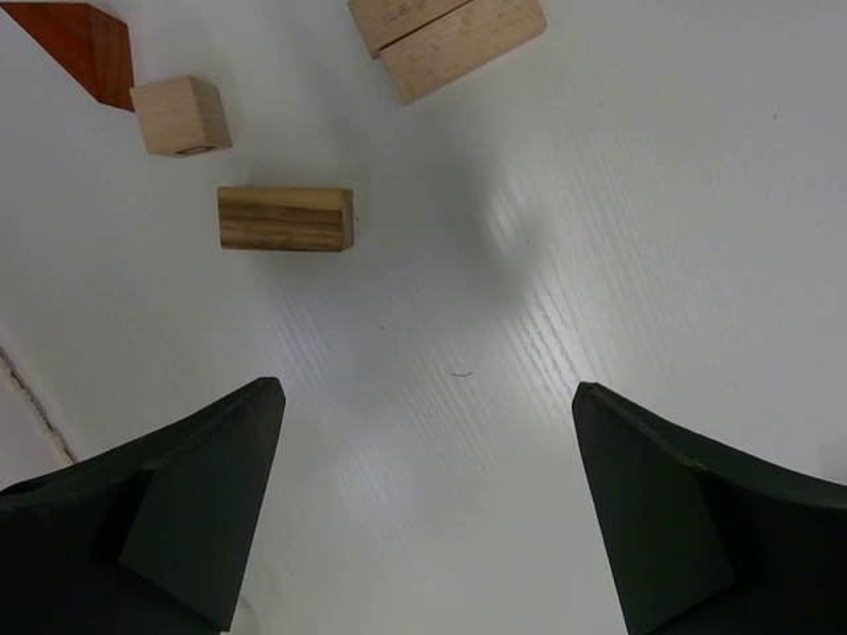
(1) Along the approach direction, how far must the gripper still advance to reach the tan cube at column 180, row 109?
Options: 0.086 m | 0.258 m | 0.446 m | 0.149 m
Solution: 0.149 m
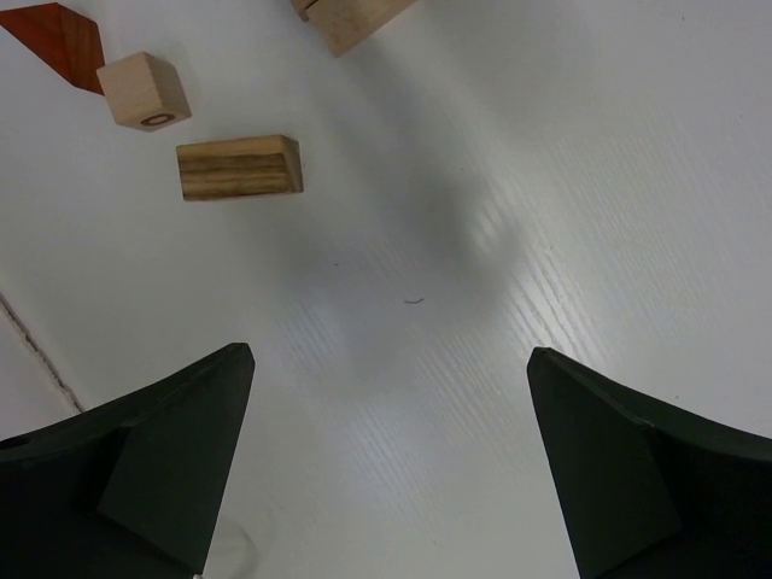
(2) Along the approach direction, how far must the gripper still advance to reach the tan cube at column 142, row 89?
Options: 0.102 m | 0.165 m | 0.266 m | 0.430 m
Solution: 0.165 m
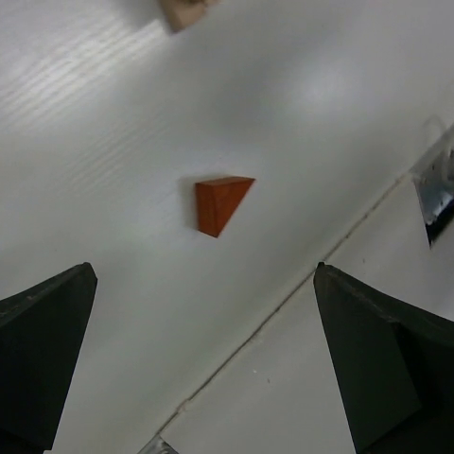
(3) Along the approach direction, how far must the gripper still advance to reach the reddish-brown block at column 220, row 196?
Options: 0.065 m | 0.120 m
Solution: 0.120 m
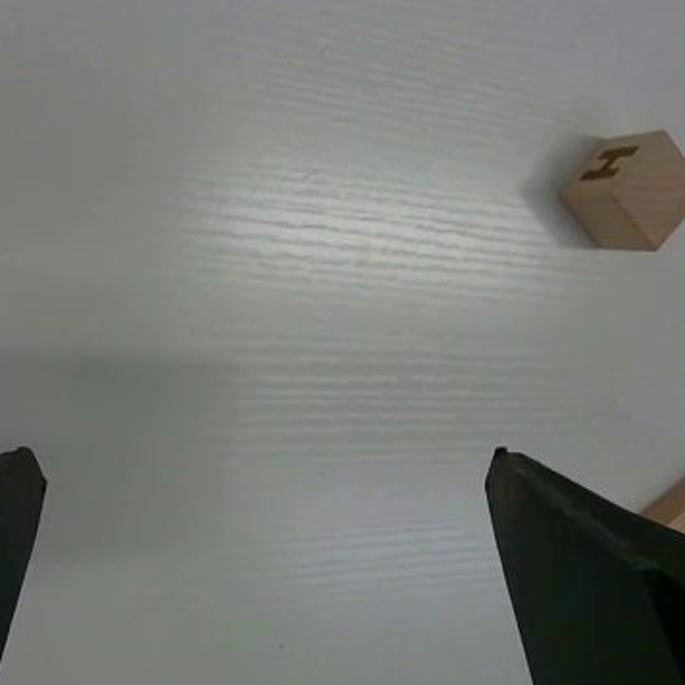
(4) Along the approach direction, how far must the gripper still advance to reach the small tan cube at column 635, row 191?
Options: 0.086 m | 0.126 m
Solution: 0.126 m
